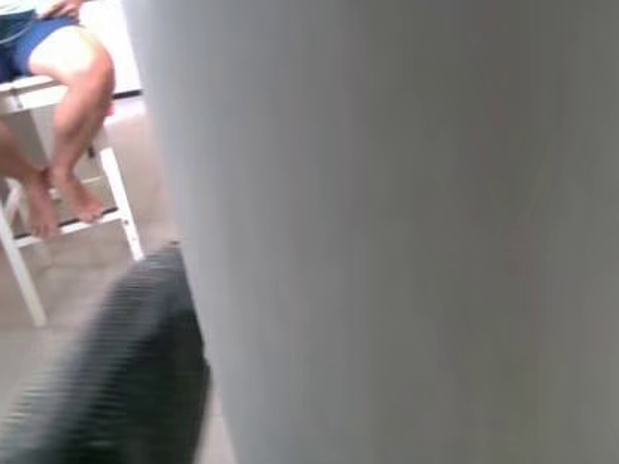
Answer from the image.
What's the z-distance of pixel 482,102 from the camera, in centimetres? Digits only.
Answer:
5
What's the z-distance of pixel 433,55 from the camera, in centimetres? Digits only.
Answer:
5
What's the z-distance of pixel 170,308 from the camera, in centimetres? Digits only.
Answer:
7
